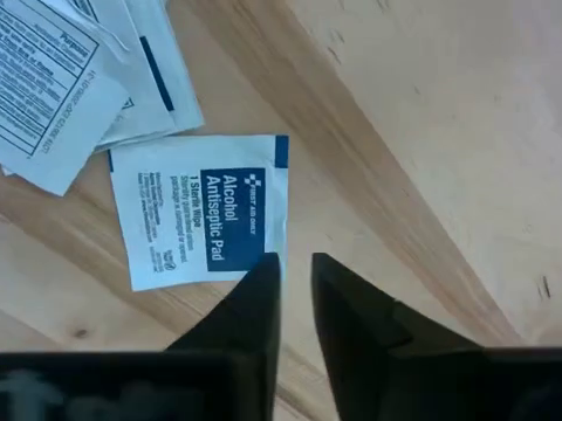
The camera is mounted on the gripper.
In three-dimensional space, how far apart are the surface at column 478, row 260 and the surface at column 285, row 345?
[1] 8 cm [2] 76 cm [3] 17 cm [4] 36 cm
1
does the surface at column 398, row 266 sit further than 6 cm away from the lens
[1] Yes [2] No
1
I'd like the distance from the camera to the surface at column 206, row 322.
[1] 7 cm [2] 11 cm [3] 18 cm
1
how much behind the surface at column 256, row 95 is the surface at column 487, row 287
[1] 8 cm [2] 4 cm [3] 14 cm [4] 2 cm
2
Where along the depth axis is the surface at column 478, row 260, counting from the camera?
[1] 10 cm [2] 14 cm
2
whats closer to the camera the surface at column 285, row 345 or the surface at column 553, row 97
[1] the surface at column 285, row 345 [2] the surface at column 553, row 97
2
The surface at column 256, row 95 and the surface at column 398, row 266: distance?
[1] 8 cm [2] 5 cm [3] 11 cm
1
